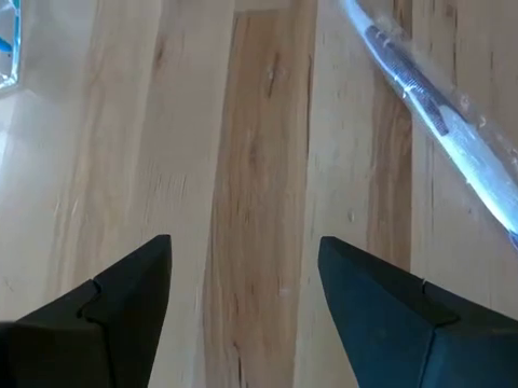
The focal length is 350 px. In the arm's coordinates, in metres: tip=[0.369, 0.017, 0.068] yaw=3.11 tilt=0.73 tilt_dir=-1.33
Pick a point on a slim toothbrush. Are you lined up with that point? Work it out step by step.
Slim toothbrush: pixel (480, 166)
Spot straight below the gripper: (263, 277)
Error right in the picture: about 0.089 m
Error up in the picture: about 0.038 m
Picture right, in the arm's axes = (cos(yaw), sin(yaw)) = (cos(3.11), sin(3.11)) = (-1.000, 0.032)
Picture up, in the arm's axes = (-sin(yaw), cos(yaw)) = (-0.032, -1.000)
Move = error right * picture right + error up * picture up = 0.089 * (-1.000, 0.032) + 0.038 * (-0.032, -1.000) = (-0.090, -0.035) m
Target = tip + move = (0.369, 0.017) + (-0.090, -0.035) = (0.279, -0.018) m
Length of the move = sqrt((-0.090)^2 + (-0.035)^2) = 0.097 m
Lined up (within 0.02 m)? 0.097 >= 0.02, so no
